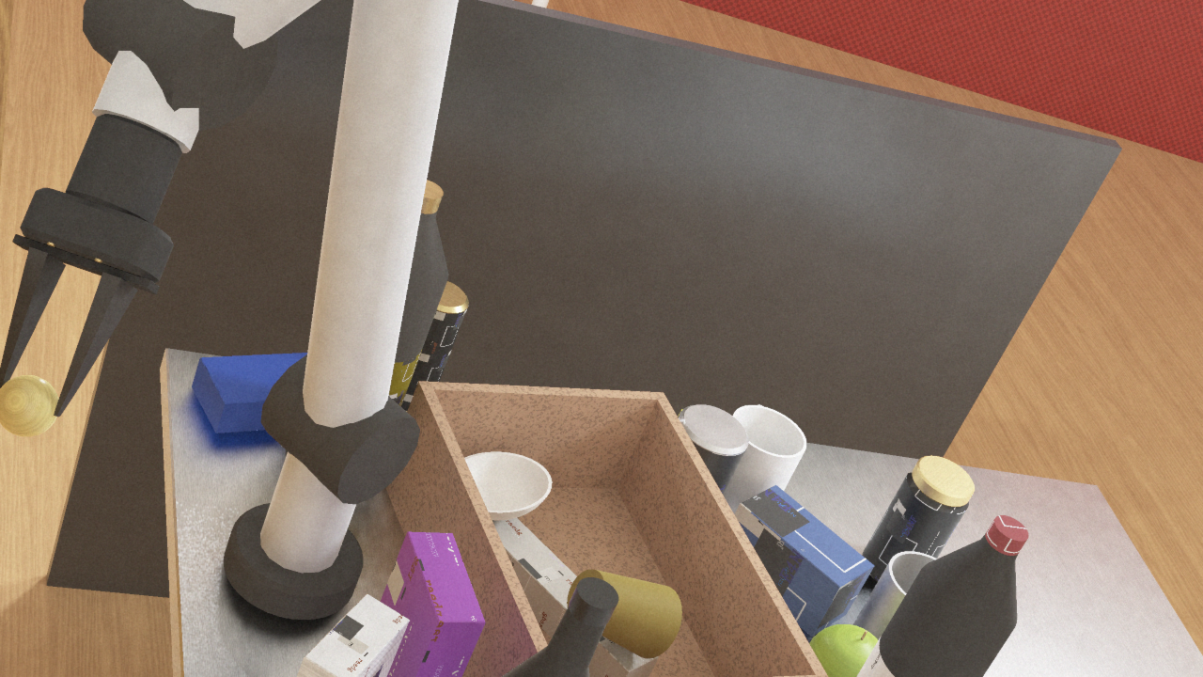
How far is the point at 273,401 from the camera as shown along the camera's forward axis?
1.50 m

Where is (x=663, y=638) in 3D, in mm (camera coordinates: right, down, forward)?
(53, 256, 1579)

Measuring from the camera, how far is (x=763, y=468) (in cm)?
185.3

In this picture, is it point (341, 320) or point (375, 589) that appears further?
point (375, 589)

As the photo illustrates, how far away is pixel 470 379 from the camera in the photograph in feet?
7.48

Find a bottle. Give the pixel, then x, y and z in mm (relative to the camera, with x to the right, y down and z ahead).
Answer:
(955,611), at (283, 218, 1481)

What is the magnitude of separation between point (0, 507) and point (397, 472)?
3.568 feet

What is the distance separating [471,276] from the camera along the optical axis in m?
2.19

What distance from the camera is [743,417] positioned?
1905 mm

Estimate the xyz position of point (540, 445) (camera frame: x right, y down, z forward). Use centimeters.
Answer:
(-5.8, 10.3, 178.3)

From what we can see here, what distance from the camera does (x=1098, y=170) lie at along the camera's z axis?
228.8 centimetres

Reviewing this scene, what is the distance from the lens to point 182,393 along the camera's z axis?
5.743ft

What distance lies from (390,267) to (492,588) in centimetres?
31.7

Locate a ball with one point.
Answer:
[27, 405]

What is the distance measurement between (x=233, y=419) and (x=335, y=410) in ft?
0.97

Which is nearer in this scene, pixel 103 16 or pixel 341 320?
pixel 103 16

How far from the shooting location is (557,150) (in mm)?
2103

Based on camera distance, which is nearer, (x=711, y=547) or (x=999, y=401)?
(x=711, y=547)

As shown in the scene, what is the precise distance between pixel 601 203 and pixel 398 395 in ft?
1.84
